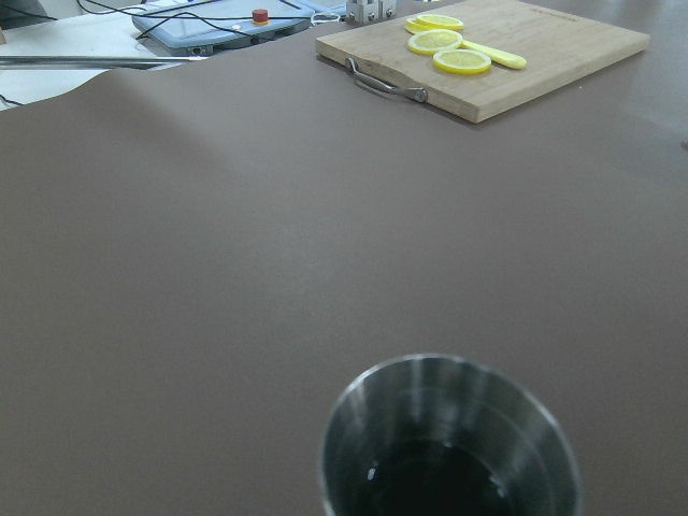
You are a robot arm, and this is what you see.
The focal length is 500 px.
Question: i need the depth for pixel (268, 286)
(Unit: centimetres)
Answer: roughly 29.2 cm

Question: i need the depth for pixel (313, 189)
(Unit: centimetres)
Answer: roughly 36.8 cm

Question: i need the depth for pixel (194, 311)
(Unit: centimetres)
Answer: roughly 27.7 cm

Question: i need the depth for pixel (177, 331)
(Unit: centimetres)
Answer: roughly 26.6 cm

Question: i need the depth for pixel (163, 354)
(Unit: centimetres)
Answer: roughly 25.4 cm

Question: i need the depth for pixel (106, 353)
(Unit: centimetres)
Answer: roughly 25.5 cm

